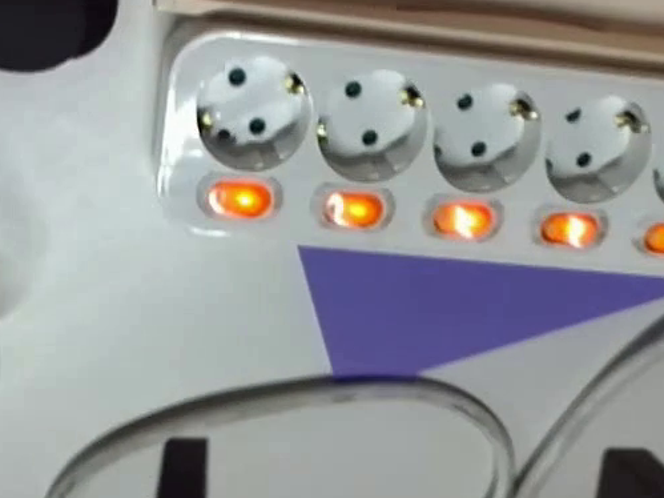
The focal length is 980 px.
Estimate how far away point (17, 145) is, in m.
0.369
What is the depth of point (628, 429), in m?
0.462
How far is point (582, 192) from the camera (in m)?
0.365
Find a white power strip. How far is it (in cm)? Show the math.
Pixel: (341, 143)
Edge pixels: (567, 266), (588, 70)
Apparent span = sqrt((588 - 567)^2 + (266 - 70)^2) = 197 px
True span ≈ 7.3 cm
Depth = focal length * true span / apparent span = 980 * 7.3 / 197 = 36.3 cm
